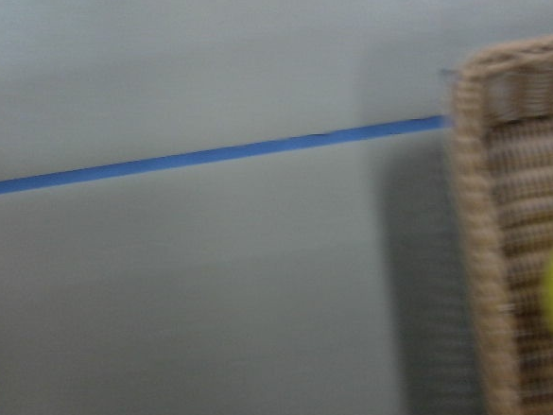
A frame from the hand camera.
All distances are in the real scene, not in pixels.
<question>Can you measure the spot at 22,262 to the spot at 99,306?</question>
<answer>My estimate is 6.9 cm.</answer>
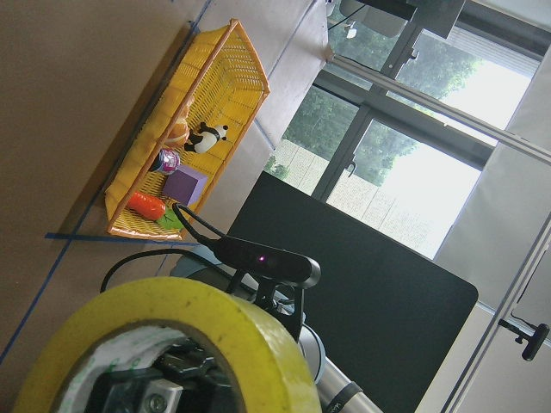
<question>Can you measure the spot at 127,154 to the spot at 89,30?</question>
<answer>My estimate is 22.1 cm.</answer>
